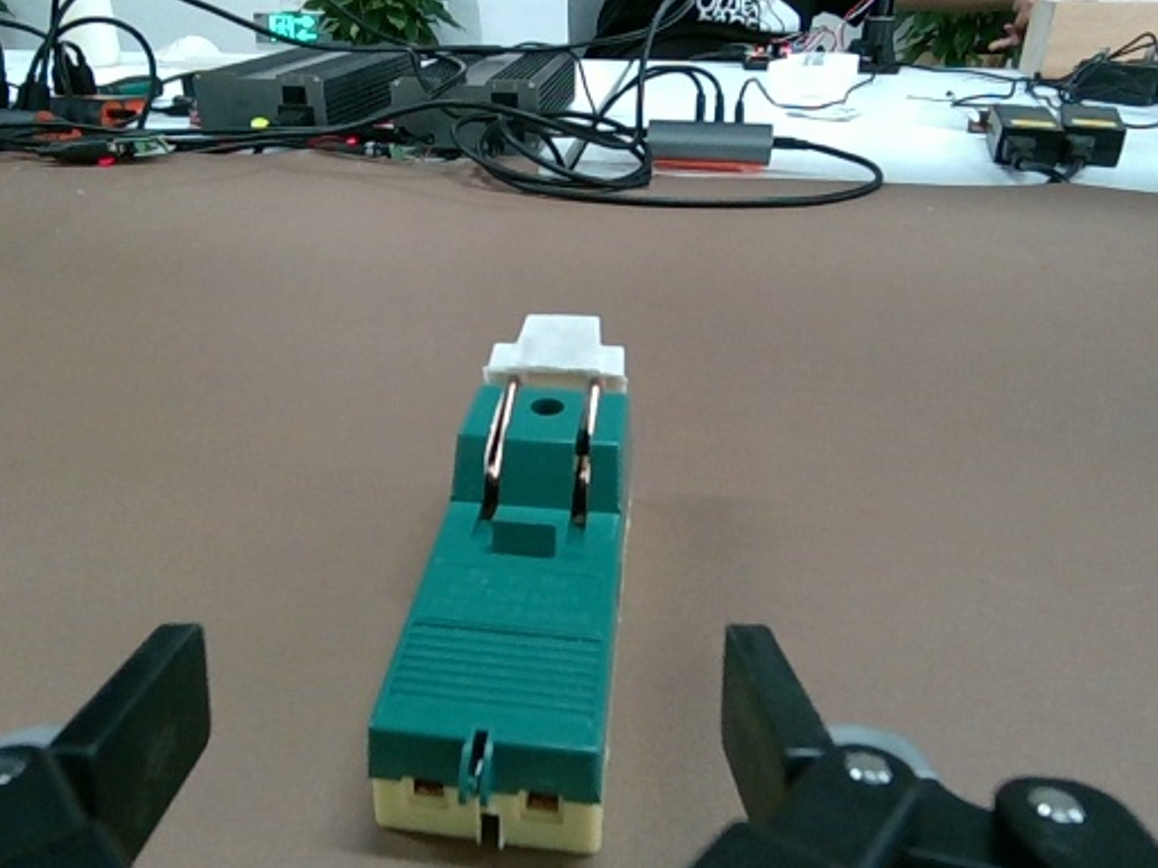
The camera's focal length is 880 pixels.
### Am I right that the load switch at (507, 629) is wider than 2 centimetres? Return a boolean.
true

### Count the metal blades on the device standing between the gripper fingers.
Two blades

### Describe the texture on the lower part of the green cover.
Parallel horizontal ridges

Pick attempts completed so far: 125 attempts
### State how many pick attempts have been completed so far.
So far, 125 pick attempts have been completed.

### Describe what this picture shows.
A green and cream electrical device with a white handle sits on a brown surface between two black gripper fingers, with cables and electronics on a white table behind it.

